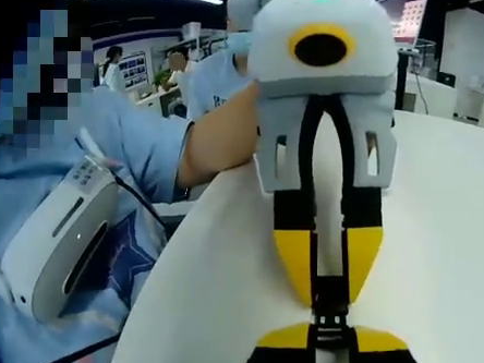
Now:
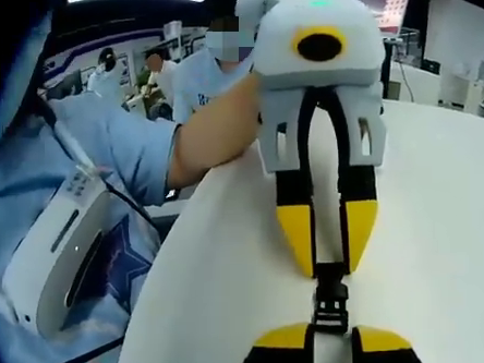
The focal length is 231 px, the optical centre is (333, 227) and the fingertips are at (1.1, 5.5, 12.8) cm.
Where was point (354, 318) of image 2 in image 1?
[353, 323]
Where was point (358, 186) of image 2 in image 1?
[361, 212]
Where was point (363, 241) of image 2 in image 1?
[365, 272]
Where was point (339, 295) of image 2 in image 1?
[339, 310]
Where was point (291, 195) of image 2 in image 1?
[290, 218]
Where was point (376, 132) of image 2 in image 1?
[385, 149]
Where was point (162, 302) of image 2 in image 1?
[161, 301]
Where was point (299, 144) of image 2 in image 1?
[300, 160]
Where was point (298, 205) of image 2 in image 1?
[296, 230]
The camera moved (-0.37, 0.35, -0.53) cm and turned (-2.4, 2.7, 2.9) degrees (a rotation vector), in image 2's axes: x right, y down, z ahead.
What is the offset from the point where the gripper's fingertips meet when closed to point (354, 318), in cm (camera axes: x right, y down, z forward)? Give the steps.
In image 1: (353, 323)
Lens distortion: small
With the camera's turn undone = (353, 323) rotated by (2.4, -2.7, -2.9) degrees = (346, 311)
Parallax in x = 346 - 354 = -8 px, too small to triangulate
Depth by eye ≈ 13.9 cm
Right of the camera ≈ 1.3 cm
Down from the camera ≈ 5.9 cm
From the fingertips = (right, down, depth) - fingertips = (1.3, 5.9, 13.9) - (1.1, 5.5, 12.8) = (0.2, 0.4, 1.1) cm
Is that point where the fingertips would close? maybe
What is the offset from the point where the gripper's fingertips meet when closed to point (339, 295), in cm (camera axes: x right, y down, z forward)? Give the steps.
In image 1: (339, 310)
Lens distortion: small
With the camera's turn undone = (339, 310) rotated by (2.4, -2.7, -2.9) degrees = (332, 299)
Parallax in x = 332 - 339 = -7 px, too small to triangulate
Depth by eye ≈ 13.9 cm
Right of the camera ≈ 0.3 cm
Down from the camera ≈ 4.3 cm
From the fingertips = (right, down, depth) - fingertips = (0.3, 4.3, 13.9) - (1.1, 5.5, 12.8) = (-0.8, -1.2, 1.1) cm
Is that point where the fingertips would close? maybe
